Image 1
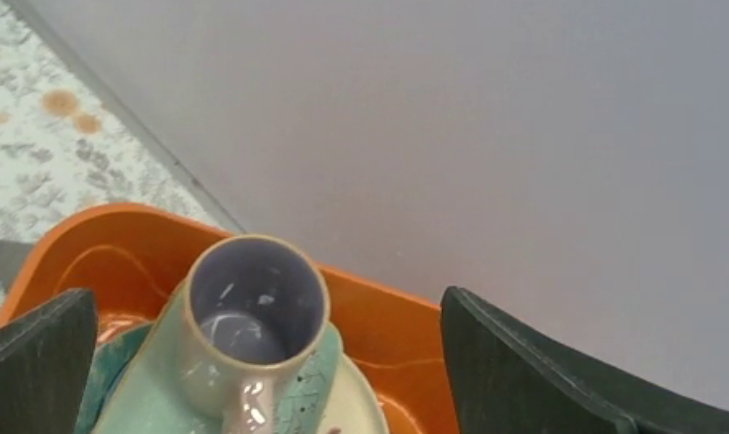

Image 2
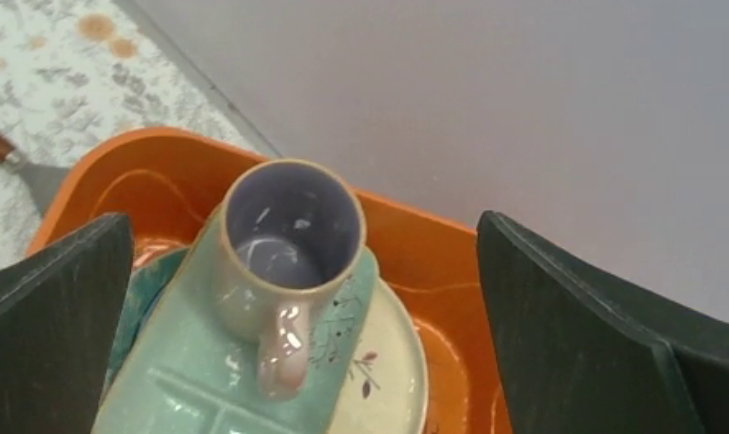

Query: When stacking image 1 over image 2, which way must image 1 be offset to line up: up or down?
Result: up
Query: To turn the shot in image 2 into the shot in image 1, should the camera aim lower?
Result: no
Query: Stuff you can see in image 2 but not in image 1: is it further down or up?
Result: down
